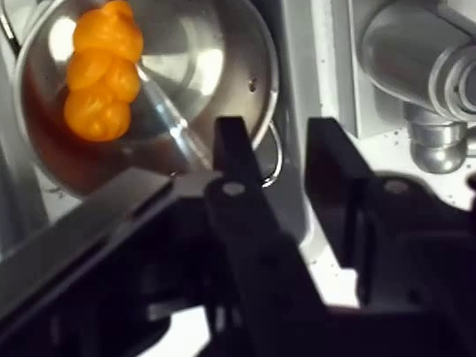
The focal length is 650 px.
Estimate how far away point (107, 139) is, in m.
0.327
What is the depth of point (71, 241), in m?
0.107
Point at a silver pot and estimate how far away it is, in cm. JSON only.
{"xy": [208, 63], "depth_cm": 34.7}
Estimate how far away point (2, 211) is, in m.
0.324
